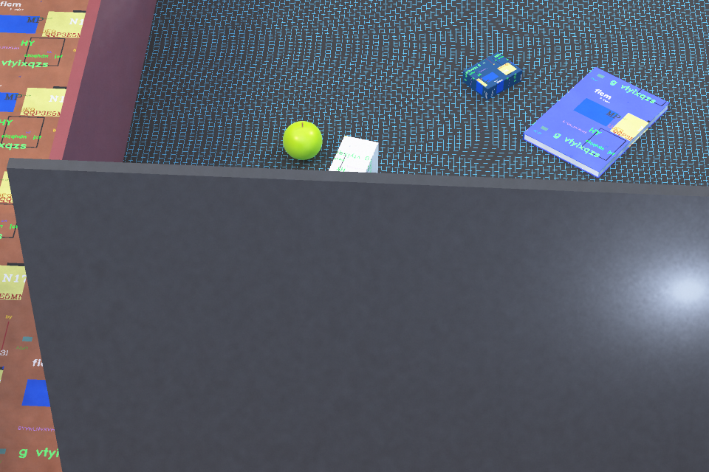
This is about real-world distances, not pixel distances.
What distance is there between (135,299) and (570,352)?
25.03 inches

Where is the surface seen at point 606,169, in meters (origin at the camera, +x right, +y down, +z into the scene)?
(0.456, -0.121, 3.191)

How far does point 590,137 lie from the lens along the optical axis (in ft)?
10.590

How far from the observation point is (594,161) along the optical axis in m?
3.184

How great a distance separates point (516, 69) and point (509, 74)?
0.020m

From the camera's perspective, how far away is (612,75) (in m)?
3.350

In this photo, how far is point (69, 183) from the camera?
238.1 centimetres

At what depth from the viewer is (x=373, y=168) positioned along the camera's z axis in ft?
9.859

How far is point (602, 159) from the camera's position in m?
3.187

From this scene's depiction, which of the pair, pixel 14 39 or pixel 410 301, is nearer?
pixel 410 301

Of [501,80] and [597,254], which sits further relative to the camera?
[501,80]

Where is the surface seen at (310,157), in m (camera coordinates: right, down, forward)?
(-0.079, -0.142, 3.181)

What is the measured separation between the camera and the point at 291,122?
3.273 m

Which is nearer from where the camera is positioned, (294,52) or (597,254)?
(597,254)

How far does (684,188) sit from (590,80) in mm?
1017

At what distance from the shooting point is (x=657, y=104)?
3.293 m

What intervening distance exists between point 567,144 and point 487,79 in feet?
0.709
